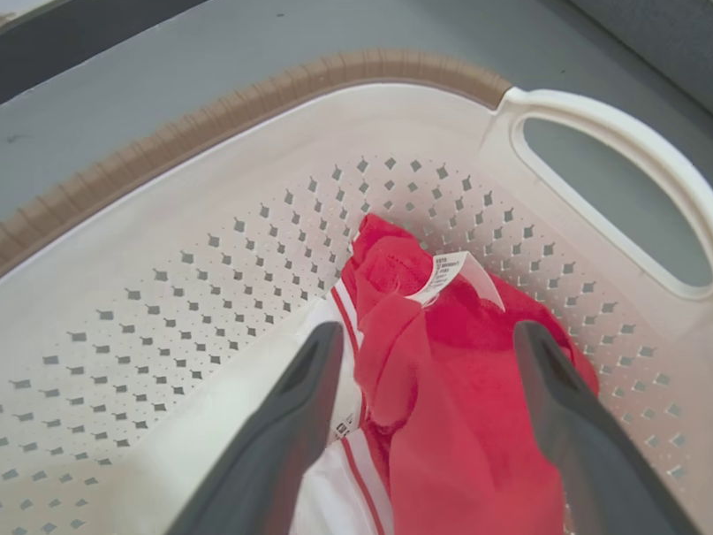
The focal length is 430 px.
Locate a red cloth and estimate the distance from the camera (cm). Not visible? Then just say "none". <465, 462>, 13.3cm
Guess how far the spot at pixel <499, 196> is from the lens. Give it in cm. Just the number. 18.5
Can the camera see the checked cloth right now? no
